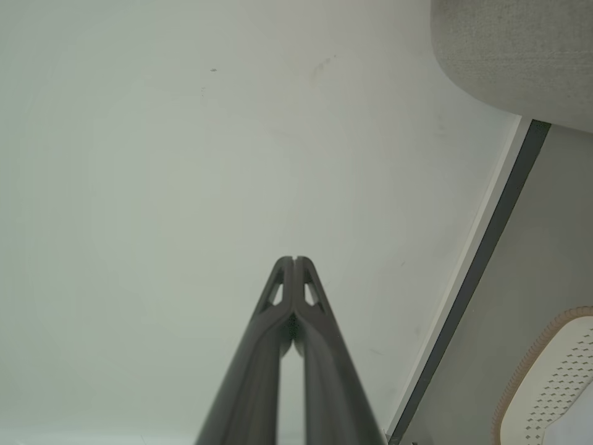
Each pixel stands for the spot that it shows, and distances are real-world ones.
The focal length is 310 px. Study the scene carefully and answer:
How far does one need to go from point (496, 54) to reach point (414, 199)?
1.210ft

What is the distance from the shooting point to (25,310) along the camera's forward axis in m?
0.63

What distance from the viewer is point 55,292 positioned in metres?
0.62

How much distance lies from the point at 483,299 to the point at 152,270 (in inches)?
29.36

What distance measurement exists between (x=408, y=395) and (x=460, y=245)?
50.2cm

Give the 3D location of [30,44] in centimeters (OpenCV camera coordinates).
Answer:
(-39.8, -26.8, 44.3)

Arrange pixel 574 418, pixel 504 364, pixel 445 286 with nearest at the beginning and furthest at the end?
pixel 574 418
pixel 504 364
pixel 445 286

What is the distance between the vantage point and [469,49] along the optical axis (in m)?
0.28

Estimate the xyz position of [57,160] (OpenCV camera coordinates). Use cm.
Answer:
(-41.5, -10.8, 51.6)

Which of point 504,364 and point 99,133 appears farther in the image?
point 504,364

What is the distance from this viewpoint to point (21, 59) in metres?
0.45

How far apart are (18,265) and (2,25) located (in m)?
0.43

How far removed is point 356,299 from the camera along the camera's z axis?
27.37 inches

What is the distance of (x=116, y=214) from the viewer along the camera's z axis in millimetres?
566

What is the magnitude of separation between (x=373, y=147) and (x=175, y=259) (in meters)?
0.45

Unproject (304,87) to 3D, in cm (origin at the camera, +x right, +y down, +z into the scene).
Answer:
(1.2, -21.9, 50.3)

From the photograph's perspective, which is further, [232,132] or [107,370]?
[107,370]

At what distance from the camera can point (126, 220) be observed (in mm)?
573

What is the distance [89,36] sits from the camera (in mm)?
449

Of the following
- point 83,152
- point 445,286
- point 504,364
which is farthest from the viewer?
point 445,286

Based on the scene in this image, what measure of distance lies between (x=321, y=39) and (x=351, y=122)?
133mm

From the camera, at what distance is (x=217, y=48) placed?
0.47m

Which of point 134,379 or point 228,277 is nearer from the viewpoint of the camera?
point 228,277
